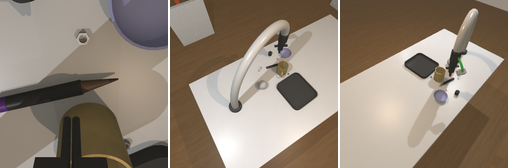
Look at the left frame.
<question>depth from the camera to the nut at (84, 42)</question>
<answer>0.226 metres</answer>
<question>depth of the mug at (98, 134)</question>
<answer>0.205 metres</answer>
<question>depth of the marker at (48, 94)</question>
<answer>0.237 metres</answer>
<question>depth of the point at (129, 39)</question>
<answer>0.208 metres</answer>
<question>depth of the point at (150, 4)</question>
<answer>0.215 metres</answer>
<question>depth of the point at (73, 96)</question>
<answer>0.241 metres</answer>
